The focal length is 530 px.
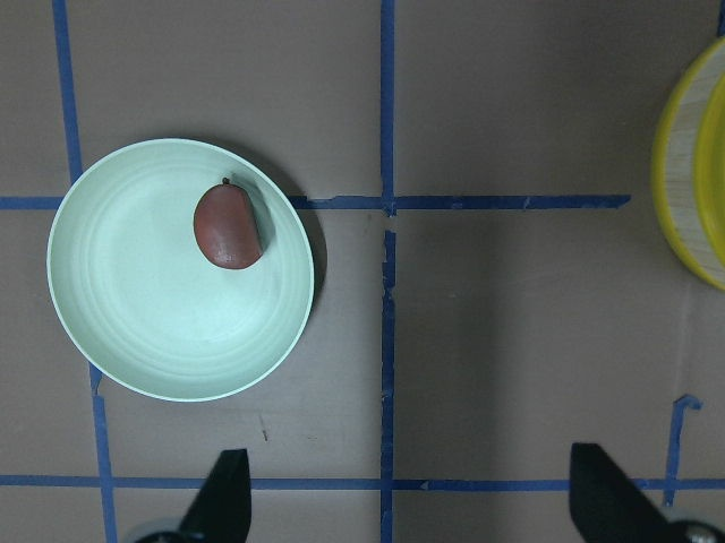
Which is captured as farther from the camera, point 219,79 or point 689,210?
point 219,79

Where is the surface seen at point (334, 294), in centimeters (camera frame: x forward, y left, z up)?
(42.1, 2.5, -1.7)

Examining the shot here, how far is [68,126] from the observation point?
399mm

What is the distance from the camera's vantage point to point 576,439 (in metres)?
0.440

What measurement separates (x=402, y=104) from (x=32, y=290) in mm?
329

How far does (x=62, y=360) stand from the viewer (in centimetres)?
43.4

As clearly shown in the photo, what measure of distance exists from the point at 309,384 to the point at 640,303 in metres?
0.274

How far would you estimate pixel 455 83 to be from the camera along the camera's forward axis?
0.390 m

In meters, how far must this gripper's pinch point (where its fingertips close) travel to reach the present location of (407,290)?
0.264

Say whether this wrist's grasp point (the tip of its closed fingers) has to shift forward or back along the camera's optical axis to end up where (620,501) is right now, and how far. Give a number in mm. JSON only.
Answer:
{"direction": "back", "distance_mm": 42}

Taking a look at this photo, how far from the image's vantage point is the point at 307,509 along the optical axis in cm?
45.6

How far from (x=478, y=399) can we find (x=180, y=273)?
26.2 cm

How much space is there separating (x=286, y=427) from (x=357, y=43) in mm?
310

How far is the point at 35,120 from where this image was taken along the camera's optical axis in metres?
0.399

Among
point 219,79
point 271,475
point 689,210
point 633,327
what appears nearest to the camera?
point 689,210

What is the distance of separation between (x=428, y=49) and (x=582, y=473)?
12.97 inches

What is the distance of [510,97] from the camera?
1.283ft

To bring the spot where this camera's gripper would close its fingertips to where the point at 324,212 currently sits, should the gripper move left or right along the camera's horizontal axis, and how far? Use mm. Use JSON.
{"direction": "left", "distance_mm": 44}

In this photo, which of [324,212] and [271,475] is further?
[271,475]

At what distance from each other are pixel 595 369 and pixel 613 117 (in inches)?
7.83

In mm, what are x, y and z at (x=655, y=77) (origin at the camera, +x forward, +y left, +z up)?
(387, -214, 145)

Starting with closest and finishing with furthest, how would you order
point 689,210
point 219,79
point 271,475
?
1. point 689,210
2. point 219,79
3. point 271,475

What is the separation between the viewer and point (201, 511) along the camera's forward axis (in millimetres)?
116

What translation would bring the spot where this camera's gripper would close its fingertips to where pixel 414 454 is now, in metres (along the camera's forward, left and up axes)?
(0.285, -0.029, -0.096)

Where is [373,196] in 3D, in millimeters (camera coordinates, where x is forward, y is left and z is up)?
(406, -6, 60)

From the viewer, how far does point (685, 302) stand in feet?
1.370

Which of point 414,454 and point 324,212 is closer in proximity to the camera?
point 324,212
